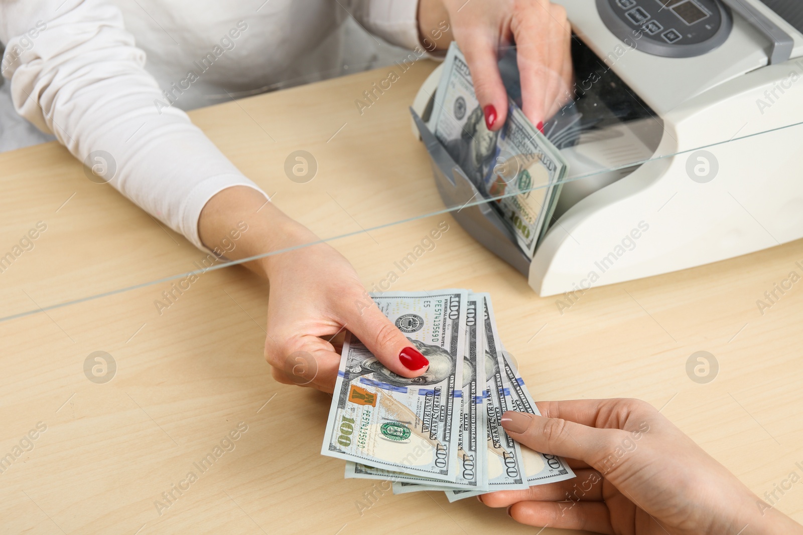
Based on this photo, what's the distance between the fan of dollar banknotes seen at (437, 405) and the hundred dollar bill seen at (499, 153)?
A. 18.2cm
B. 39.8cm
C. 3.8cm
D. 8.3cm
A. 18.2cm
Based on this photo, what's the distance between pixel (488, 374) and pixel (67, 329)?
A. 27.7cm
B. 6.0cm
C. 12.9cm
A. 27.7cm
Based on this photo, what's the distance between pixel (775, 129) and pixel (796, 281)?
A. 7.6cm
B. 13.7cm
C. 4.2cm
B. 13.7cm
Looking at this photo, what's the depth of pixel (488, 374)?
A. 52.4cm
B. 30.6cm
A. 52.4cm
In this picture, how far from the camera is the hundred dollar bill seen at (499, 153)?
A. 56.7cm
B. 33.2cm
A. 56.7cm
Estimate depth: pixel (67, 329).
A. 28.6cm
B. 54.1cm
B. 54.1cm
